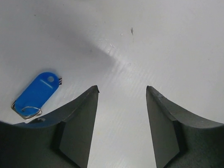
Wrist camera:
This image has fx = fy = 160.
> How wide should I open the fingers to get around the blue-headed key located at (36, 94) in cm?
Probably around 2.2 centimetres.
